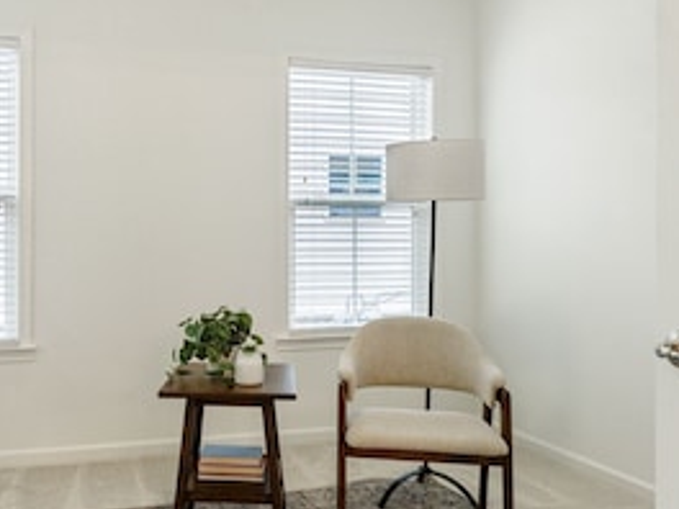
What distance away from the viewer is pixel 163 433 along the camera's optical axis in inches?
139

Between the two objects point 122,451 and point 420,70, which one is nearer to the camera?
point 122,451

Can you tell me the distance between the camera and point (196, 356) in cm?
263

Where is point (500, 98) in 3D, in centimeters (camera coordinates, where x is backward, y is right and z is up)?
(-415, 85, 87)

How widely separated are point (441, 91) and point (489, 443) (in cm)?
236

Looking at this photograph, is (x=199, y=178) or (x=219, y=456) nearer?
(x=219, y=456)

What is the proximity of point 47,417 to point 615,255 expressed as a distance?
278cm

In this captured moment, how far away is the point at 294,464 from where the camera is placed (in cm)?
350

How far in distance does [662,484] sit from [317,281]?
2593 millimetres

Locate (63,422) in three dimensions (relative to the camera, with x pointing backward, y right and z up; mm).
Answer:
(-3313, -1380, -838)

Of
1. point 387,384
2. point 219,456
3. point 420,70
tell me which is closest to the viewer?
point 219,456

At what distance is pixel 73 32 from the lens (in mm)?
3309

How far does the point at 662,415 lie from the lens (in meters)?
1.49

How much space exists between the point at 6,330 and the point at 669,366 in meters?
2.87

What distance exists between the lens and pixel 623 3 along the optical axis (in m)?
3.41

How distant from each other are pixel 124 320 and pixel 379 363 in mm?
1349

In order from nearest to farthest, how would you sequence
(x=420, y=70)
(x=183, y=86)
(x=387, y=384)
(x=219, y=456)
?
(x=219, y=456) < (x=387, y=384) < (x=183, y=86) < (x=420, y=70)

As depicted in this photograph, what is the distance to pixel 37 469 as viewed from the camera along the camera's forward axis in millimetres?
3223

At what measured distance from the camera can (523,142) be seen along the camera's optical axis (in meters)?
4.00

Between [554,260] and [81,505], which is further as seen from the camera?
[554,260]

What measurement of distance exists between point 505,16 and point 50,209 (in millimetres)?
2672

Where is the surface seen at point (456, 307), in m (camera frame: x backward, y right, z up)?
(-4.27, 0.64, -0.31)

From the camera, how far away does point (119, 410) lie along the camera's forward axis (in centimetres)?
343
